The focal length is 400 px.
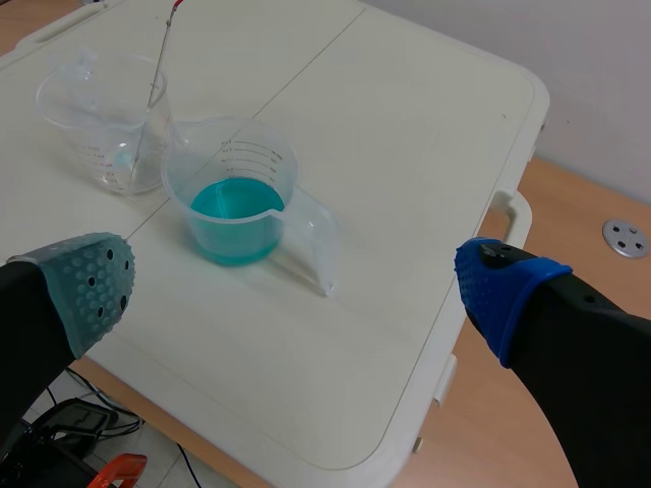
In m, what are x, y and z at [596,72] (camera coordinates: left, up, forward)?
(-0.405, 0.258, 0.600)

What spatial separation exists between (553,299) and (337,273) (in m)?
0.268

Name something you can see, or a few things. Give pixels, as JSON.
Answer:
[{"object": "blue beaker", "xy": [234, 193]}]

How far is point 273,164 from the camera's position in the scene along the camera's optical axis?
0.317 m

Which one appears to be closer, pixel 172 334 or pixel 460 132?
pixel 172 334

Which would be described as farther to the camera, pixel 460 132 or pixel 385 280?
pixel 460 132

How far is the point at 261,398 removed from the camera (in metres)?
0.286

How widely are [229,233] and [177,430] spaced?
0.467ft

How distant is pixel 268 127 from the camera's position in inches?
12.06

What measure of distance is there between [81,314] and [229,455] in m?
0.216

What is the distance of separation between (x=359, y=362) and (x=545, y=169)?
1.996 feet

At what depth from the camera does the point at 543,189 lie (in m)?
0.704

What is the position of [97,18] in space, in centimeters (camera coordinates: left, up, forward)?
(28.5, 27.1, 47.8)

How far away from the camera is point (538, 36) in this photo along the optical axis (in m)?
0.603

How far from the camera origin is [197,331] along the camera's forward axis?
304 mm

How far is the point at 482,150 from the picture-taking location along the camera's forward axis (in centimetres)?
43.9

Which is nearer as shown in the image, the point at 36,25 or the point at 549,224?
the point at 549,224

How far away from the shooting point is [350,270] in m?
0.346
